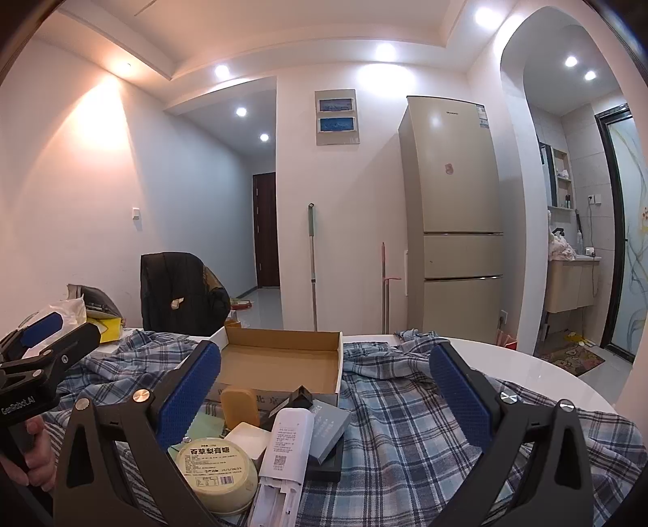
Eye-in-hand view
Prompt: Estimate the distance from the camera to the point at (500, 336).
Response: ~4.5 ft

Prompt: Quick one: depth of the point at (265, 280)?
Response: ~15.2 ft

Prompt: Range to the point at (300, 321)?
Response: ~6.2 ft

Prompt: the point at (295, 407) vs the point at (421, 146), which is further away
Response: the point at (421, 146)

Prompt: Give the depth of the point at (342, 148) relative to the camera.
Response: ~5.5 ft

Prompt: what depth is the point at (284, 200) at
Response: ~5.9 ft

